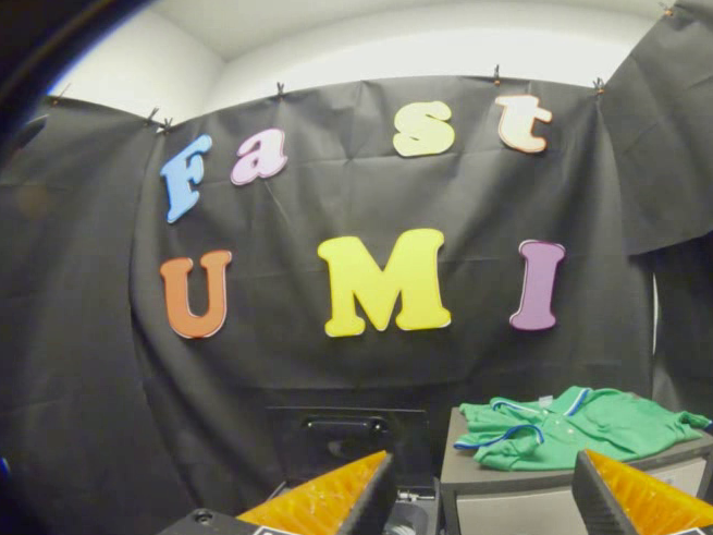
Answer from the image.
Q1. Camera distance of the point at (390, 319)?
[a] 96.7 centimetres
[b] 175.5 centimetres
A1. [a]

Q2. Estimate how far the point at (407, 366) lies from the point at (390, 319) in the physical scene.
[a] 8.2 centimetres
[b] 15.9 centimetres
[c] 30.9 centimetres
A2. [b]

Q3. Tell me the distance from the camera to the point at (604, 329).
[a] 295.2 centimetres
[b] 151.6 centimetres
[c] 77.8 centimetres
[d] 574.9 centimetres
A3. [c]

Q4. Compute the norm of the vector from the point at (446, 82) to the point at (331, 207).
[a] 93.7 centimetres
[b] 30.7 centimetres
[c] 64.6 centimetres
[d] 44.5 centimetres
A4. [c]

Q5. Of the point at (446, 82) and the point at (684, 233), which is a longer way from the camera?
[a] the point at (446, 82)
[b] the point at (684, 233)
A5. [a]

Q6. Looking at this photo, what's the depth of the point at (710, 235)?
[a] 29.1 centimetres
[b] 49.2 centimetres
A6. [b]

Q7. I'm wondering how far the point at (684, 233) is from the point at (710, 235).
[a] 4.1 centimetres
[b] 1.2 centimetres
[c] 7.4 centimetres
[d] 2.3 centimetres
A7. [c]

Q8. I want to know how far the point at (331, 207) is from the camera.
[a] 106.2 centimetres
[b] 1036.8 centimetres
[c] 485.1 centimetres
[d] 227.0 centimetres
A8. [a]

